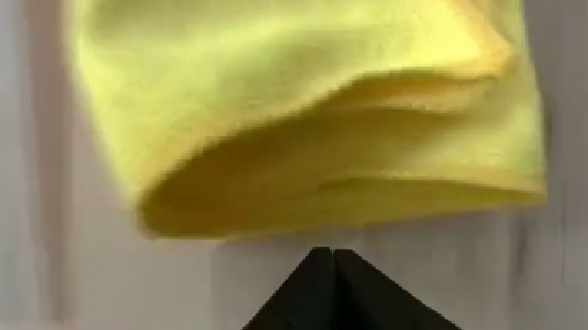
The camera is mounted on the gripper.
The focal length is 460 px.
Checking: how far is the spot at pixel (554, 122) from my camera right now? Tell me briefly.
Around 13 cm.
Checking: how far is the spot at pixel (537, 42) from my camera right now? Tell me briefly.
Around 13 cm.
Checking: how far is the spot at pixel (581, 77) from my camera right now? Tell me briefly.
Around 13 cm.
